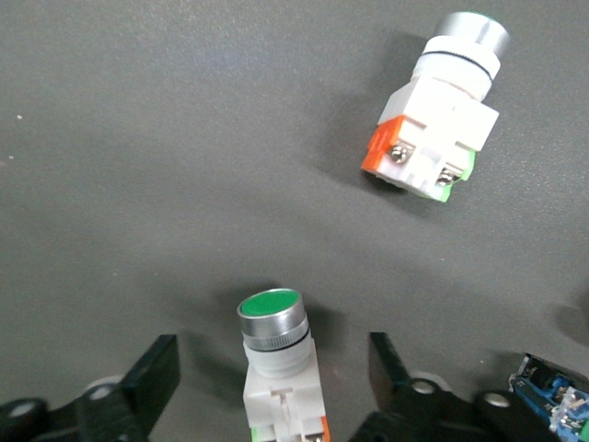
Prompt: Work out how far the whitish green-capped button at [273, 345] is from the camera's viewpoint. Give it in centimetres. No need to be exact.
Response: 14

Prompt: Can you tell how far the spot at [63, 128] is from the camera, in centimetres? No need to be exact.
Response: 15

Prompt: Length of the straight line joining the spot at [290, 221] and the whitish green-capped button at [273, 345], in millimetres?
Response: 53

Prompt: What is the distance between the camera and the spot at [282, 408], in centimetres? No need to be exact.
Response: 14

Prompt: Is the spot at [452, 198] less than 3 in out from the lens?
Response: No.

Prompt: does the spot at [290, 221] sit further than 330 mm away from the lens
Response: No.

